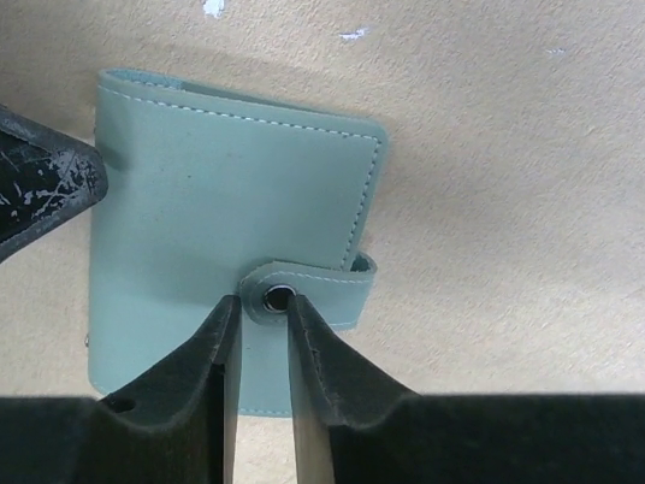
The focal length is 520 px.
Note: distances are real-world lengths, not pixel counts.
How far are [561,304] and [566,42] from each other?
89 mm

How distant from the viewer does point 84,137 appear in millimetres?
142

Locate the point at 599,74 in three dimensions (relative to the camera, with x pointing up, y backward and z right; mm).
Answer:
(46, -151, 76)

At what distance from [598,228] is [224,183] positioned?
4.80 inches

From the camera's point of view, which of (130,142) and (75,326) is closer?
(130,142)

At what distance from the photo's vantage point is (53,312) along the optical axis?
6.72 inches

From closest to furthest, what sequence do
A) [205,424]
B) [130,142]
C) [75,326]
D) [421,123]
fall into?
1. [205,424]
2. [130,142]
3. [421,123]
4. [75,326]

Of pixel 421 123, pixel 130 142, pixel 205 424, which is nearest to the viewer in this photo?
pixel 205 424

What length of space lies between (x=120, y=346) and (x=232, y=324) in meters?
0.060

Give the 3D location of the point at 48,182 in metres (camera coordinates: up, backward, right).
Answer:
(0.013, -0.105, -0.058)

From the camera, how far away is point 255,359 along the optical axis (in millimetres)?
165

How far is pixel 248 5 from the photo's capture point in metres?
0.132

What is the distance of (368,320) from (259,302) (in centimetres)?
5.0

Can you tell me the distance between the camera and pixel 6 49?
5.07 inches

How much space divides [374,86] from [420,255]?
0.190 feet

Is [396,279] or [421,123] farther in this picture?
[396,279]

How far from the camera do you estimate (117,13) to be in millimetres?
128

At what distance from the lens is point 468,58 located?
0.145m

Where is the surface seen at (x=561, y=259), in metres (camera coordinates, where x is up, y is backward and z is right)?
(-0.006, -0.181, 0.078)

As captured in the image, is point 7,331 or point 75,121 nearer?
point 75,121

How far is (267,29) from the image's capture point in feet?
0.443

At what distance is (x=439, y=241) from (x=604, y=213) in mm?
52

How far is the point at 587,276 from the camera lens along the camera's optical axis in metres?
0.186
